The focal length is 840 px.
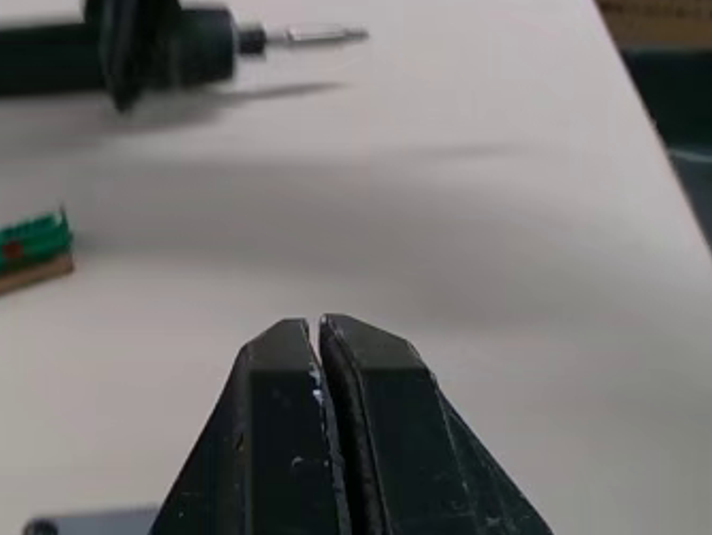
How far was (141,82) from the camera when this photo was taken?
1.204ft

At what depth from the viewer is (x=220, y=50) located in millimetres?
380

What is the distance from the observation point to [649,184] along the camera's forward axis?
1.243 ft

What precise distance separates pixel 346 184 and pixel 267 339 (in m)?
0.285

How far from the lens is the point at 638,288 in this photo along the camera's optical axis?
330mm

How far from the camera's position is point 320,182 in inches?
14.37

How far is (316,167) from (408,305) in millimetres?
90

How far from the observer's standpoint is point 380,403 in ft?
0.240

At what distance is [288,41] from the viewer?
44.9 centimetres

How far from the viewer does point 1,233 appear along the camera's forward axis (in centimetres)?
30.5

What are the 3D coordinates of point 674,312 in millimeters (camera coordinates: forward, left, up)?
(322, -114, -16)

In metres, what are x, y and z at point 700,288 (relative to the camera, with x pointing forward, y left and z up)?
(0.332, -0.126, -0.008)

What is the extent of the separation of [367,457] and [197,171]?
312mm

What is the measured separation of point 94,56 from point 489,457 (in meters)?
0.340

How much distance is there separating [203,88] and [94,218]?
10.6cm

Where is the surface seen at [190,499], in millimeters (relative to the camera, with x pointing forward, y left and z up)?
(65, 13, -18)

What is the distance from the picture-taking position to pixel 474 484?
0.225 ft

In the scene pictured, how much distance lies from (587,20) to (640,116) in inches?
3.73
